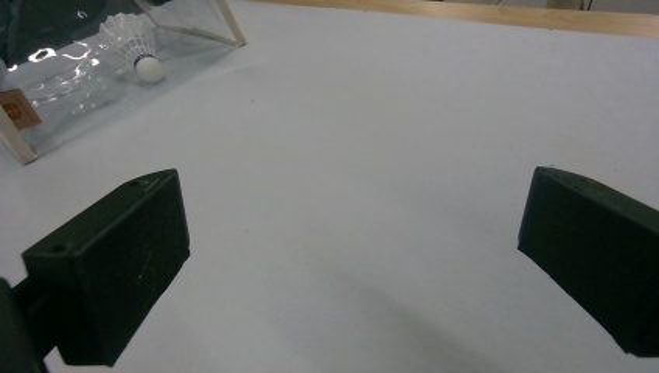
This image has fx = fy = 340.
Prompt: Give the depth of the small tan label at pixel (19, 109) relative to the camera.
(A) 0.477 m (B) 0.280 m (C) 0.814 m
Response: B

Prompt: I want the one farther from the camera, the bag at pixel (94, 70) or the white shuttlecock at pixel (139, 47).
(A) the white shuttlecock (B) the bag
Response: B

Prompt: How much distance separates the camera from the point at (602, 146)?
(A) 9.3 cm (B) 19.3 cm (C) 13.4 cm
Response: B

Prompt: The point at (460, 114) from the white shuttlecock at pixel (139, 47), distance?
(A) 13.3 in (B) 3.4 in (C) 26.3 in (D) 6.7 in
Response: A

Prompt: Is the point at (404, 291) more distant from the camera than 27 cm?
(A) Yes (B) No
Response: B

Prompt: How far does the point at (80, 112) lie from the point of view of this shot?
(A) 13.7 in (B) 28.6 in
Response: A

